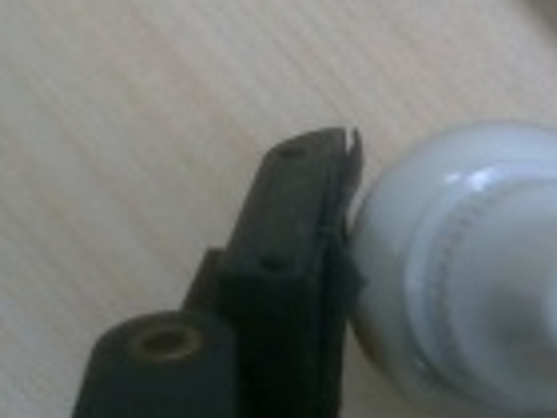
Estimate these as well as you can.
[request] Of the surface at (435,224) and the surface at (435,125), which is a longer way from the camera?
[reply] surface at (435,125)
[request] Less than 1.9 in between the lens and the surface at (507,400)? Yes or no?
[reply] no
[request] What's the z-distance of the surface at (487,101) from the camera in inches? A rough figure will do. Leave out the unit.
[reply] 5
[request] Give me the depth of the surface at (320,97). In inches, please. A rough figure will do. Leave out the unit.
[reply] 5
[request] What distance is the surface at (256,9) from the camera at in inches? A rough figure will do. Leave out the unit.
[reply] 5
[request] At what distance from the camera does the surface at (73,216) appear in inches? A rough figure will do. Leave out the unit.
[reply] 5
